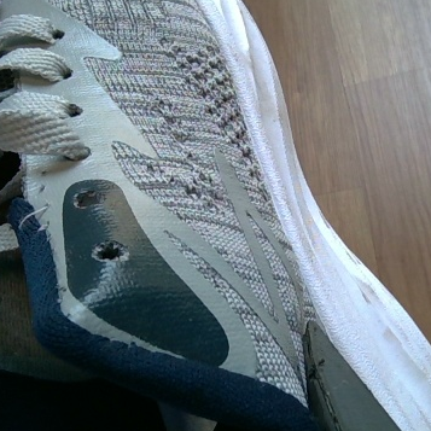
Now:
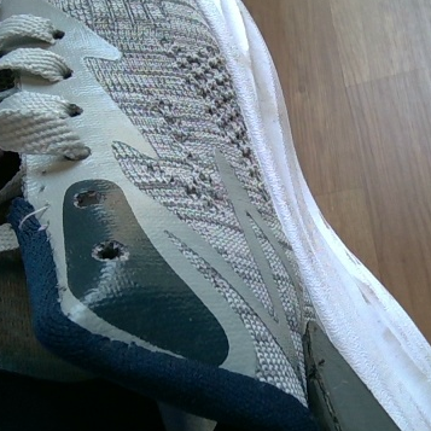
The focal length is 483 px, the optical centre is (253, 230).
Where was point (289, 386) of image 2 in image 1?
on the gripper
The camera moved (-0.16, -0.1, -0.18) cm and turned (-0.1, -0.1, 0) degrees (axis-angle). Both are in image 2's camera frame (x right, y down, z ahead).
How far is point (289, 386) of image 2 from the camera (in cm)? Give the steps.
In image 1: it moves with the camera, so can't triangulate
Estimated depth ≈ 7.6 cm
